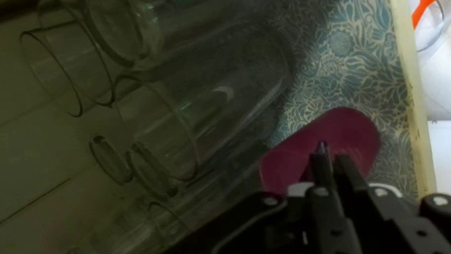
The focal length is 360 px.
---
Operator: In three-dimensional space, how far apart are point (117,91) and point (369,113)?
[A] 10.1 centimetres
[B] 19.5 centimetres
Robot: B
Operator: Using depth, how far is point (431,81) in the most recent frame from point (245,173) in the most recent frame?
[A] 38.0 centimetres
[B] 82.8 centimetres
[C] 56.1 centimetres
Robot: A
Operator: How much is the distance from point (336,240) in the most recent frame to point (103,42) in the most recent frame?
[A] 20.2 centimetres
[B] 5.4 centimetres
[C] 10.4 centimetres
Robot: A
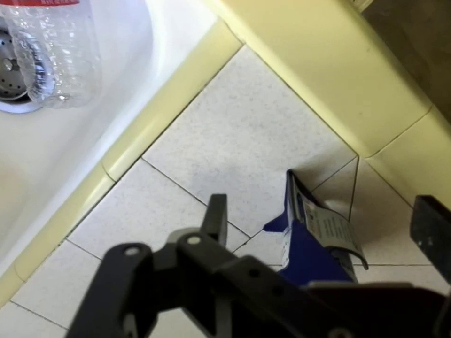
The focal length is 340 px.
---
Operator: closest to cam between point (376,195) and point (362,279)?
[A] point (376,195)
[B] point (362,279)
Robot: A
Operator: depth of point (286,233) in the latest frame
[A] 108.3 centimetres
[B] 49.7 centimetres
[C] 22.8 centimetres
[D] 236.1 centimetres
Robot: C
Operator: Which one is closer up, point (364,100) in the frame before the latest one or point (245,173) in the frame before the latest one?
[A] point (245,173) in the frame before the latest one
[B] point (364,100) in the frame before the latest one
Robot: B
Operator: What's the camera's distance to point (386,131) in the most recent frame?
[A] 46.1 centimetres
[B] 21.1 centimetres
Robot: B
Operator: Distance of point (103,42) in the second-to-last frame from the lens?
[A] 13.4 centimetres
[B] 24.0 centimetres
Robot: B
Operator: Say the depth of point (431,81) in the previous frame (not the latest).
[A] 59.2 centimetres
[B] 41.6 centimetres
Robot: A
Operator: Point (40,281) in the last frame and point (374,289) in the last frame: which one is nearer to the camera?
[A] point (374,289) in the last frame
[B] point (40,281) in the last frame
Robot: A
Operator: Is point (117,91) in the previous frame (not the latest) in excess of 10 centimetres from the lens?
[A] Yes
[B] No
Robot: A
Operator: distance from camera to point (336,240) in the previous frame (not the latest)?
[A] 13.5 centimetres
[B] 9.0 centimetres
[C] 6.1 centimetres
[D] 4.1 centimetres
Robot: B
